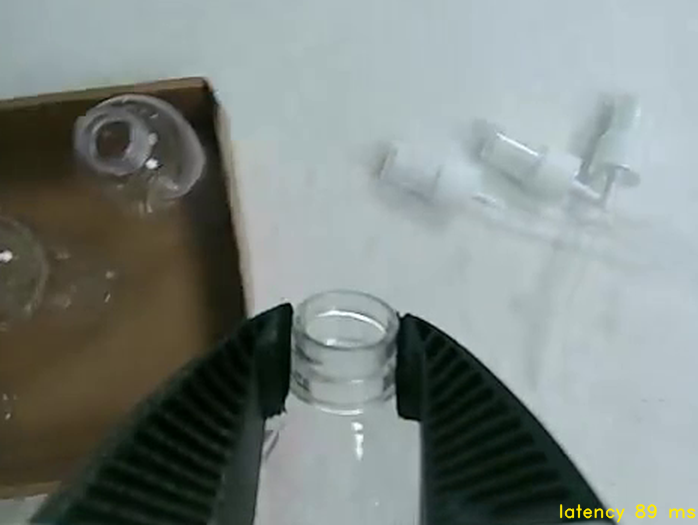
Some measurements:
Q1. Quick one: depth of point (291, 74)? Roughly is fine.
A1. 337mm

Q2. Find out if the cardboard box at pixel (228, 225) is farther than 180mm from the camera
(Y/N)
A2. Y

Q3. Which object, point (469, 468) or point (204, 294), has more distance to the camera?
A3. point (204, 294)

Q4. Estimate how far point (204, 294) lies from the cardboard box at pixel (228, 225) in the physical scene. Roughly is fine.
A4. 34mm

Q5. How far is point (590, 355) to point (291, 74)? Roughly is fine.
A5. 199mm

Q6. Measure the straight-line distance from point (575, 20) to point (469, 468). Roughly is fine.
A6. 307mm

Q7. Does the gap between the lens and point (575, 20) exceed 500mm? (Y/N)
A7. N

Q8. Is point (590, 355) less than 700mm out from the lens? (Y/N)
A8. Y

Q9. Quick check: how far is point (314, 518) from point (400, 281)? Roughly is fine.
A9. 116mm

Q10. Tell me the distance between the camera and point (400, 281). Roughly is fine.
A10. 325mm

